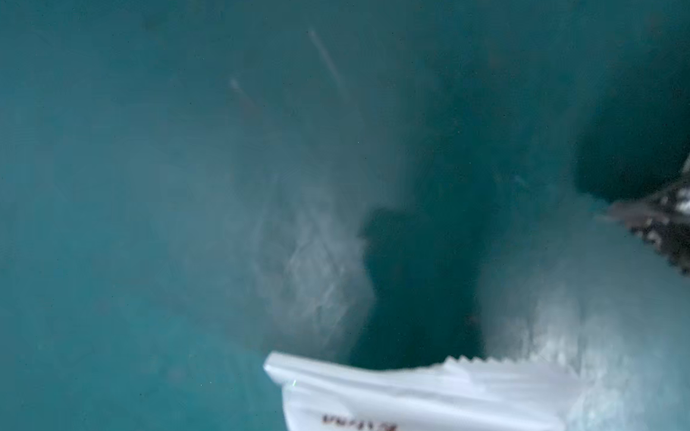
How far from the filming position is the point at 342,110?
0.088m

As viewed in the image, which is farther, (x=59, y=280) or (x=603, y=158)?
(x=59, y=280)

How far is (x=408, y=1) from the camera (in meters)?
0.079

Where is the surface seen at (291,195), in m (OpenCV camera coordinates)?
(-0.011, -0.004, 0.097)

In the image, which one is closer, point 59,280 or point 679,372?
point 679,372

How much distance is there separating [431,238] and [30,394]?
0.133 metres

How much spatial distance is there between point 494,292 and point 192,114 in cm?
7.9

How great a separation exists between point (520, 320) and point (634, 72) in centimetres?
5.6

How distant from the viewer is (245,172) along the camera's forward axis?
9.8 cm

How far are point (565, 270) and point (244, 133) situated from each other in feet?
0.257

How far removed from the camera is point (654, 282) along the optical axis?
80 millimetres

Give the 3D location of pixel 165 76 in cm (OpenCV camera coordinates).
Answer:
(-3.8, -2.8, 9.7)

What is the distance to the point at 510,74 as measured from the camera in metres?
0.078

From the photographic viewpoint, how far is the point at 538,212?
83 mm

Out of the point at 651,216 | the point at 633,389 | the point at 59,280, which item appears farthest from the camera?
the point at 59,280

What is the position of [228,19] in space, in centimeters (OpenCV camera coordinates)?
(-2.3, -3.7, 8.9)

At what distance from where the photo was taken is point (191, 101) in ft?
0.317

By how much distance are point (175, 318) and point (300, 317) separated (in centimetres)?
3.5

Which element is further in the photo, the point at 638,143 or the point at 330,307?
the point at 330,307

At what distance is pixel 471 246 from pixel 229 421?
0.087 meters

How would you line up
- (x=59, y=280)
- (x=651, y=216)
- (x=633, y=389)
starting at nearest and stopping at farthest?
(x=651, y=216), (x=633, y=389), (x=59, y=280)

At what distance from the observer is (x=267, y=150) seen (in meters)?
0.095

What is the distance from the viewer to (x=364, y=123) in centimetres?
8.8
